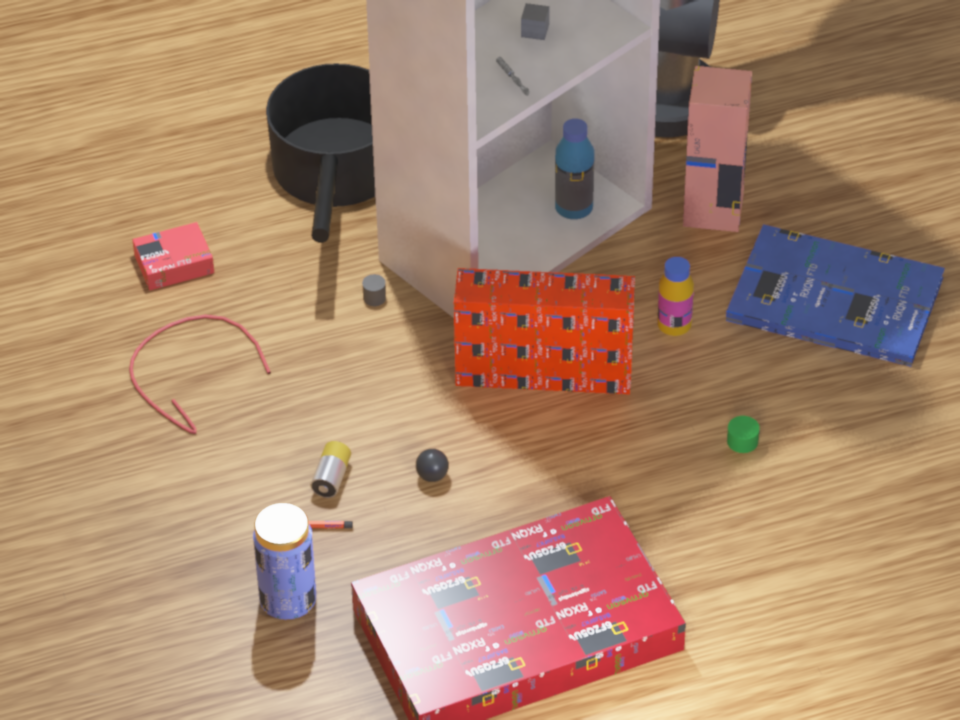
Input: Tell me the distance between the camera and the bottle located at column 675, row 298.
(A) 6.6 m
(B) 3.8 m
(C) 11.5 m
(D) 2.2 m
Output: B
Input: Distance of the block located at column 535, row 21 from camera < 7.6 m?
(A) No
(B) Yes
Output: B
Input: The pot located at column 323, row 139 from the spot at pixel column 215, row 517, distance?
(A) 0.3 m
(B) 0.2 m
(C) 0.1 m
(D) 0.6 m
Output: D
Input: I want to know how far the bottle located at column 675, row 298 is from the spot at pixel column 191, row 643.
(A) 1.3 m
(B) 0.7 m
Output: B
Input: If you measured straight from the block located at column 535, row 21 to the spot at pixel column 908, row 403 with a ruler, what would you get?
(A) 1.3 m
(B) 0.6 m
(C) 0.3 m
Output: B
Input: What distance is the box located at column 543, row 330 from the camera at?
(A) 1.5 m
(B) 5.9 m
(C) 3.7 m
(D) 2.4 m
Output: C
